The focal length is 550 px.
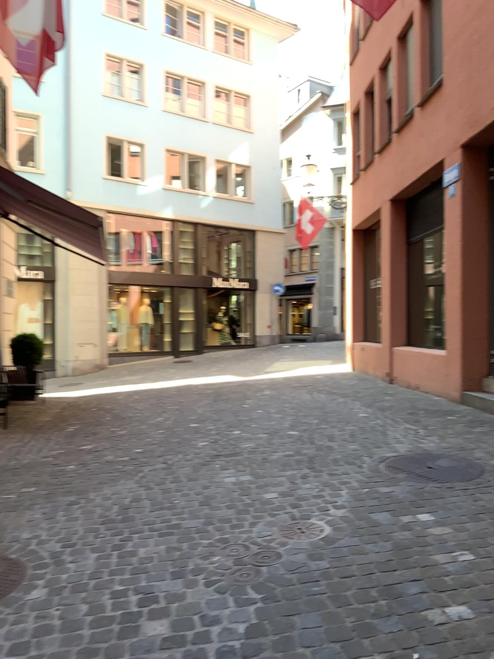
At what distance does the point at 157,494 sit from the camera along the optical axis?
3.71 meters

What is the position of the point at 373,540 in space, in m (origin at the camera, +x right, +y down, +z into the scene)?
(0.64, 1.08, 2.80)

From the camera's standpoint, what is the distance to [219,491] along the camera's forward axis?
12.1 feet

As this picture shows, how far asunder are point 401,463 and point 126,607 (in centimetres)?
247

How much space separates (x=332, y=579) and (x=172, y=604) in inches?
27.5

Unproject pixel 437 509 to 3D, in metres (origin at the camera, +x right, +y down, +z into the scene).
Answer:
(1.09, 1.04, 3.16)

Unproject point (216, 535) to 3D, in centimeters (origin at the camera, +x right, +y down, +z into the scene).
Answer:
(-17, 112, 298)

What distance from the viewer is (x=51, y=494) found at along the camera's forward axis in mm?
3875

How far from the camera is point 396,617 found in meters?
2.12

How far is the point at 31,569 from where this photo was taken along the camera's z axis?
8.87 ft

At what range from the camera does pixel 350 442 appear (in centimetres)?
478

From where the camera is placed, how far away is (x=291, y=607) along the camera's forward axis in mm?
2223

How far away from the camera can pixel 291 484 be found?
378 cm

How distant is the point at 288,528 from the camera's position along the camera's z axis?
303 cm
